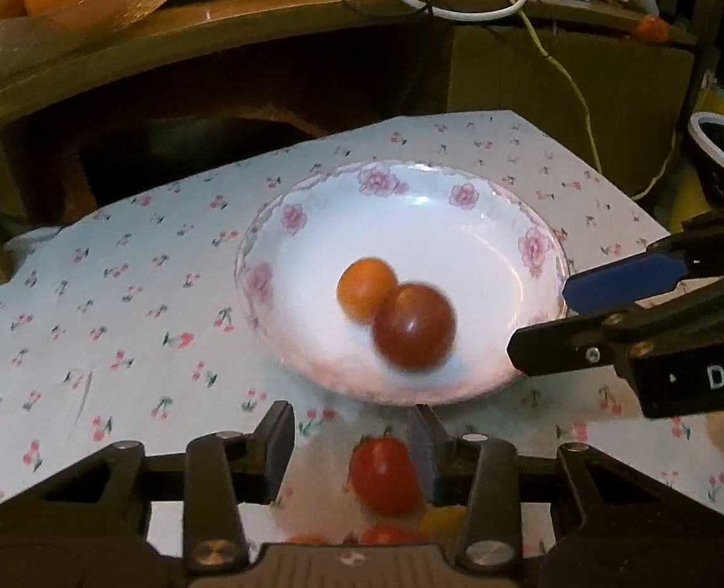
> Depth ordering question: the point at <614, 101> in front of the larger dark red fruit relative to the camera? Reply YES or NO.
NO
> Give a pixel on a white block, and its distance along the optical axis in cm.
Not found
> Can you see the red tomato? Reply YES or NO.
YES
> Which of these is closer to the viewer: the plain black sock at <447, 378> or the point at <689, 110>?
Not in this picture
